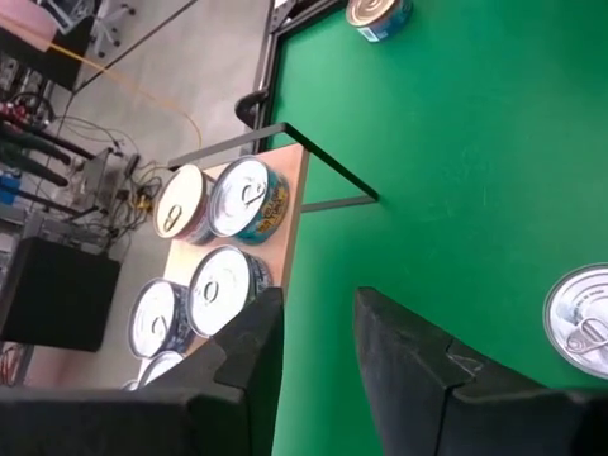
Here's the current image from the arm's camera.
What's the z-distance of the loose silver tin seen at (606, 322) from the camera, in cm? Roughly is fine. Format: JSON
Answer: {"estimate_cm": 31}
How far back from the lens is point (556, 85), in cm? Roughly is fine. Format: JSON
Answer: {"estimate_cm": 42}
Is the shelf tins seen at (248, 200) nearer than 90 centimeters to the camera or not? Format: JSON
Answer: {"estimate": true}
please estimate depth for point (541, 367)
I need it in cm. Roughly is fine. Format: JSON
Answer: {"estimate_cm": 35}
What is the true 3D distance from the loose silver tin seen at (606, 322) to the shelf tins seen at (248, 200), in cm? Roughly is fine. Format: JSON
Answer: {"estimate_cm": 30}
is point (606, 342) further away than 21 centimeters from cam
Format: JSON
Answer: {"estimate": true}
